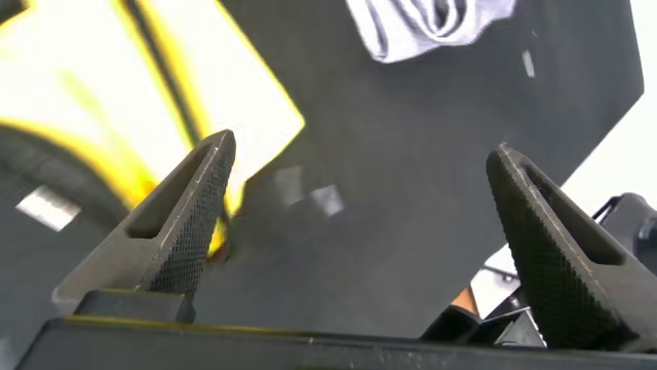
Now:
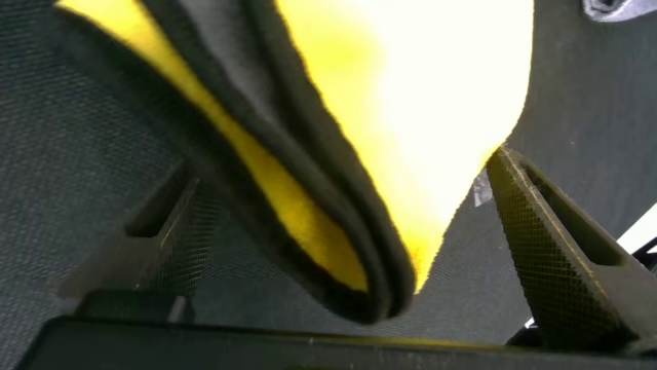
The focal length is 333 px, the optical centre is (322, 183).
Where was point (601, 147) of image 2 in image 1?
[457, 151]
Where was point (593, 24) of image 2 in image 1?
[395, 65]
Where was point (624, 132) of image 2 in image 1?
[482, 133]
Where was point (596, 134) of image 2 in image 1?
[445, 142]
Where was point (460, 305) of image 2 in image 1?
[337, 310]
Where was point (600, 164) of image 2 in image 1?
[464, 165]
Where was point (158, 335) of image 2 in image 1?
on the gripper
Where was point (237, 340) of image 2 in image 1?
on the gripper
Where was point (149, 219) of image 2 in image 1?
on the gripper
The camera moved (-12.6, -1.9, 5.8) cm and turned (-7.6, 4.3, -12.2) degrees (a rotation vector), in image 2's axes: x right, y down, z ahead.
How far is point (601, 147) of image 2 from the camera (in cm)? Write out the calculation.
Match in image 1: (457, 151)
Lens distortion: small
Without the rotation = (457, 151) rotated by (7.6, -4.3, 12.2) degrees = (439, 134)
Parallax in x = 439 - 601 = -162 px
Pixels from centre = 439 - 322 = 117 px
Depth = (focal length × move right - pixels from centre × move ahead) / parallax = (333 × (-12.6) - 117 × 5.8) / (-162) = (-4195.8 - 678.6) / (-162) = -4874.4 / (-162) = 30.1 cm
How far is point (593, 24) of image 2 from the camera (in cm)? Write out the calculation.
Match in image 1: (395, 65)
Lens distortion: small
Without the rotation = (395, 65) rotated by (7.6, -4.3, 12.2) degrees = (401, 32)
Parallax in x = 401 - 593 = -192 px
Pixels from centre = 401 - 322 = 79 px
Depth = (focal length × move right - pixels from centre × move ahead) / parallax = (333 × (-12.6) - 79 × 5.8) / (-192) = (-4195.8 - 458.2) / (-192) = -4654 / (-192) = 24.2 cm
